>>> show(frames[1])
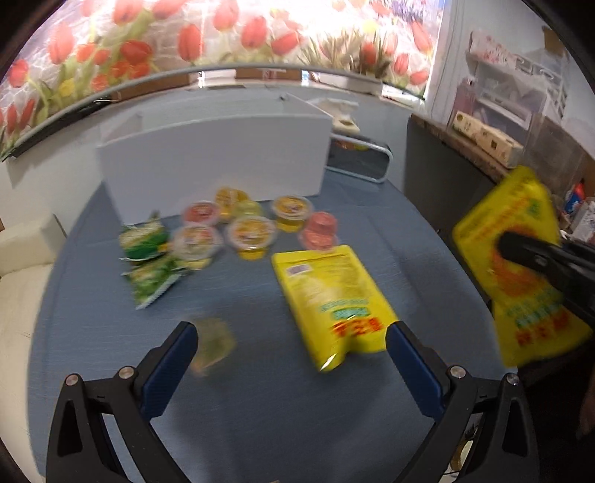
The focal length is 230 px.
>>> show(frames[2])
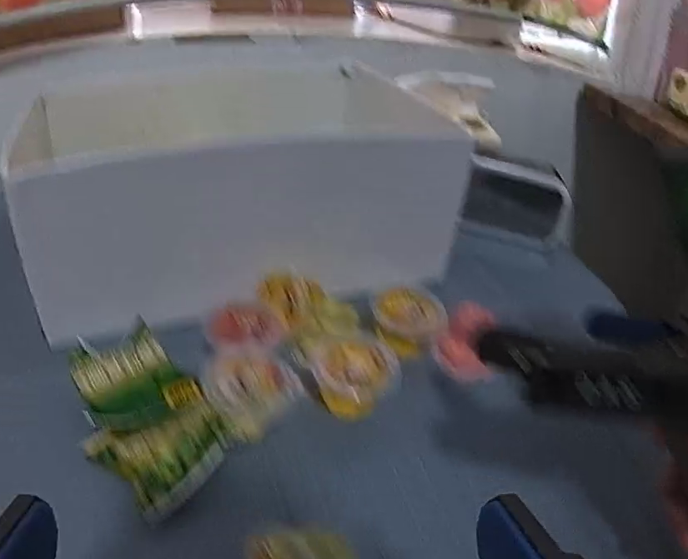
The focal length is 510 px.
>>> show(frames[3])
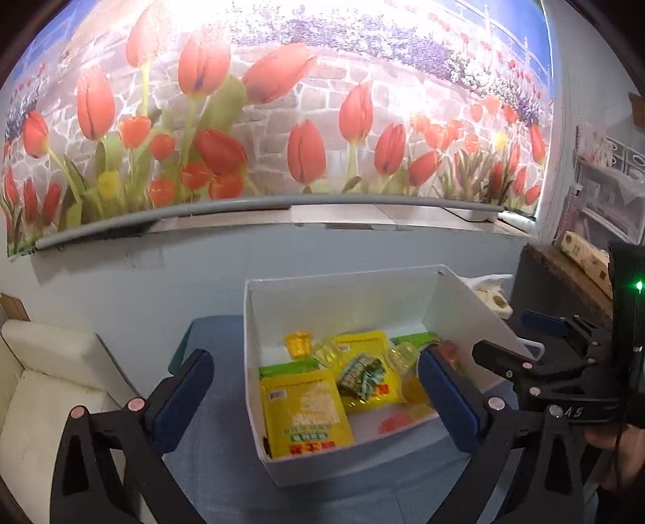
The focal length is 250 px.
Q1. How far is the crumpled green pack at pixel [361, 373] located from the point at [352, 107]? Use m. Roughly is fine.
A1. ~0.38 m.

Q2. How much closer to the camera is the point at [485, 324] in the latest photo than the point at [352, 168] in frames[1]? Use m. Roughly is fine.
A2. 0.11 m.

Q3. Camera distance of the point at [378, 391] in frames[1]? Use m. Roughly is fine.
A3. ~0.15 m.

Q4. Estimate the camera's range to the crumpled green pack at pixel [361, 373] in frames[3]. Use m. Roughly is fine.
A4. ~0.27 m.

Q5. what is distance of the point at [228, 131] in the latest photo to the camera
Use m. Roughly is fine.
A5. ~0.30 m.

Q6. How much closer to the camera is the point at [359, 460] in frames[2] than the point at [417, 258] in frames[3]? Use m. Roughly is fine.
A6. 0.25 m.

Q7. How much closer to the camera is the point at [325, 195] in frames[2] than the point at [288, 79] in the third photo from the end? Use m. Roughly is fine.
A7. 0.28 m.

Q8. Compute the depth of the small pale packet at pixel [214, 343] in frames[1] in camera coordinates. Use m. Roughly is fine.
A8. ~0.15 m.

